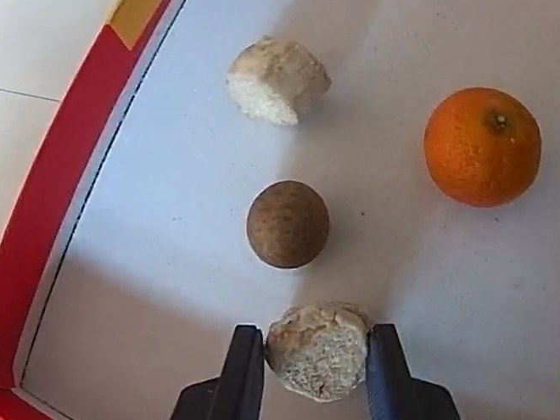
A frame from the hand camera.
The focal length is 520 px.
Checking the kiwi near column 285, row 221 against the rough beige chunk near column 318, row 343, the one with less depth is the rough beige chunk.
The rough beige chunk near column 318, row 343 lies at a distance from the kiwi near column 285, row 221 of about 3.5 cm.
The width of the kiwi near column 285, row 221 is 2.3 cm.
